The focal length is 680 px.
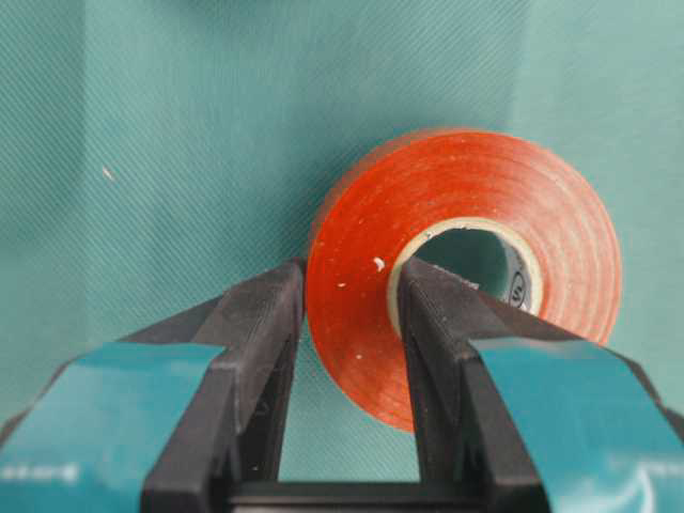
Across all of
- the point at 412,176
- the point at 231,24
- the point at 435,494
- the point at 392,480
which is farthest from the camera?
the point at 392,480

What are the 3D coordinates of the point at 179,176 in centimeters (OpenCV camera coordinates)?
(-3.7, -1.9, 16.8)

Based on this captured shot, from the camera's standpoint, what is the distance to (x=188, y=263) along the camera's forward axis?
0.174m

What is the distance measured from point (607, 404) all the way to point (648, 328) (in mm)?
126

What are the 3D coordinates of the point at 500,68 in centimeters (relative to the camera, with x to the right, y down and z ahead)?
(4.2, -4.6, 16.8)

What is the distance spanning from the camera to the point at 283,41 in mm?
162

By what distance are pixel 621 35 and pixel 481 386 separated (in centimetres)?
12.3

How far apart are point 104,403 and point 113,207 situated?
0.099 m

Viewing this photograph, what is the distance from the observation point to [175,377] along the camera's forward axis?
83 millimetres

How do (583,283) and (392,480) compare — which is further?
(392,480)

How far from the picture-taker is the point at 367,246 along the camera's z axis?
0.142 m

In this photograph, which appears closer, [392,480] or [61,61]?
[61,61]

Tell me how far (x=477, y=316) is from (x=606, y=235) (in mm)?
44

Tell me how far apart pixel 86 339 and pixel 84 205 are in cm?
3.5

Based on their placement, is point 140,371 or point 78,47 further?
point 78,47

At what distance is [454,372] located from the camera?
0.093 meters

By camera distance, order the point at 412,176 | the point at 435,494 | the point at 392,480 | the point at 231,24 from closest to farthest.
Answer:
the point at 435,494
the point at 412,176
the point at 231,24
the point at 392,480

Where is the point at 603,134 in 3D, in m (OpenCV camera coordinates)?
(0.070, -0.031, 0.175)

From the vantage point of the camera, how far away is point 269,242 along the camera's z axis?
0.174 meters

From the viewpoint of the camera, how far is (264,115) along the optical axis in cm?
16.6

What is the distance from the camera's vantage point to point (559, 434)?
7.2 cm

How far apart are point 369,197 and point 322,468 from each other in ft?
0.292

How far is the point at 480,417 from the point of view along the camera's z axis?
0.254 ft
